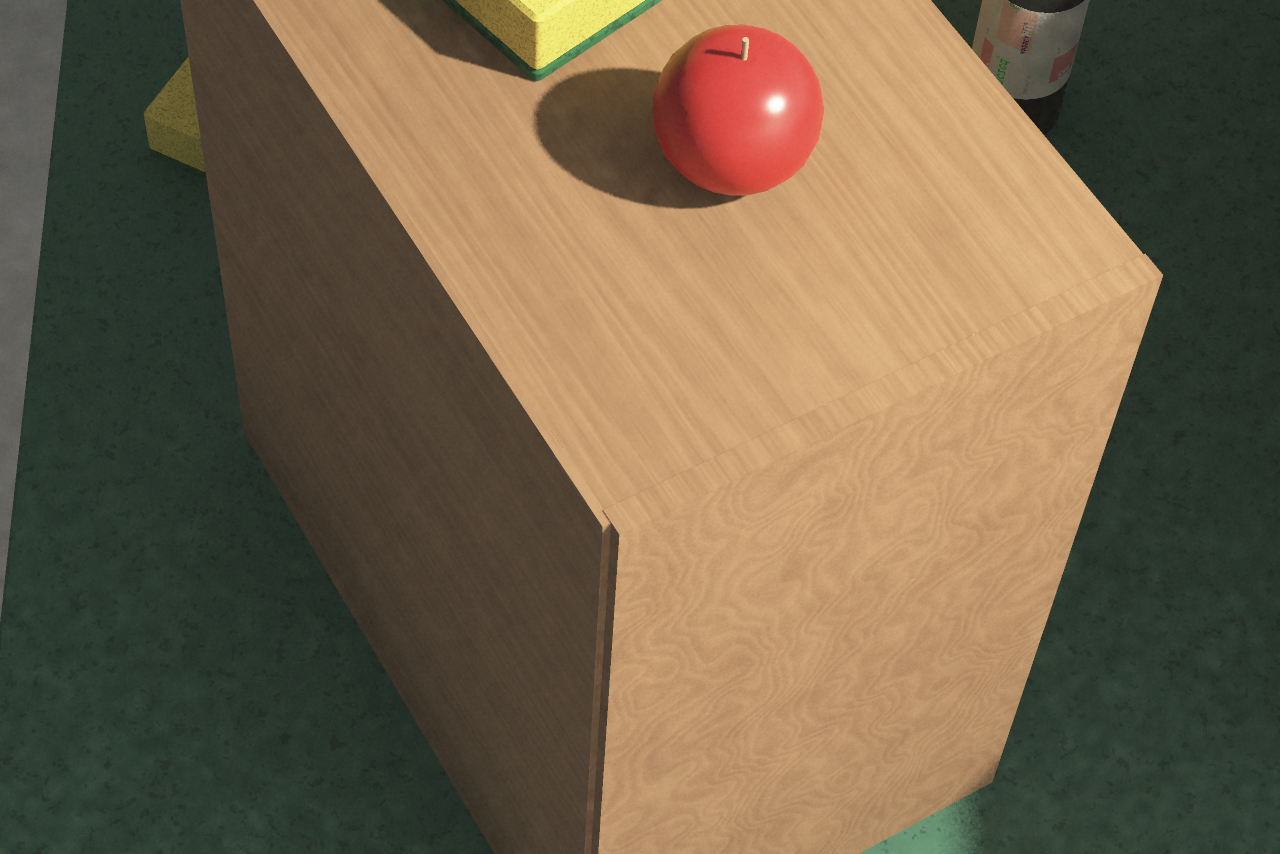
* **the surface at (1279, 76) depth value (metres):** 1.67
* **the surface at (166, 144) depth value (metres):** 1.58
* **the surface at (1052, 99) depth value (metres):** 1.61
* **the surface at (121, 821) depth value (metres):** 1.37
* **the surface at (189, 117) depth value (metres):** 1.57
* **the surface at (226, 372) depth value (metres):** 1.52
